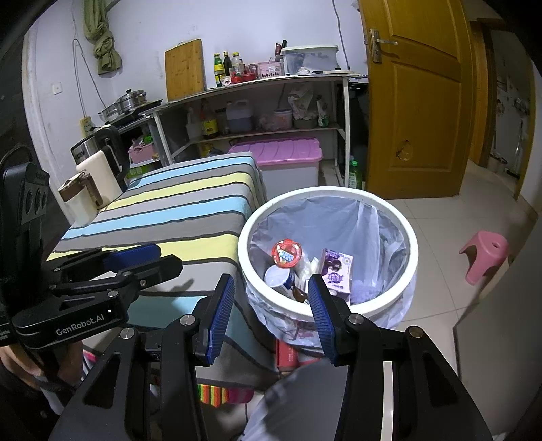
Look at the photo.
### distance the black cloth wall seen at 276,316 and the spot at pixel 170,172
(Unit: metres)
no black cloth wall in this image

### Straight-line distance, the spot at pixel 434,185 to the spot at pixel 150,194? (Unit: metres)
1.510

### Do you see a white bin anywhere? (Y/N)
Y

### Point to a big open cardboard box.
can't see any big open cardboard box

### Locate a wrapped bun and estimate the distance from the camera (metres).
not in frame

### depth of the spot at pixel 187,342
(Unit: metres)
0.067

